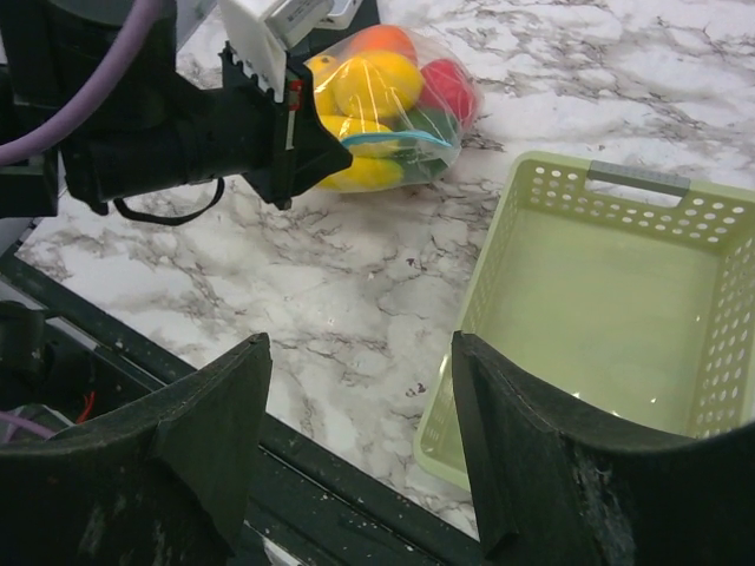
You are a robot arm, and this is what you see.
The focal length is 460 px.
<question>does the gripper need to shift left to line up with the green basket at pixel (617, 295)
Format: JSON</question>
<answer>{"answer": false}</answer>
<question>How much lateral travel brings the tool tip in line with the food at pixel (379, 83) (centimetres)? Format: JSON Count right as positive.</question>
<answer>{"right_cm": 0.6}</answer>
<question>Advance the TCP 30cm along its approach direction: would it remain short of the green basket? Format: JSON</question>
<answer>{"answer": false}</answer>
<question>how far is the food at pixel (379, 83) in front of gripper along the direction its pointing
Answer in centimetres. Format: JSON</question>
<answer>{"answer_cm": 32.1}</answer>
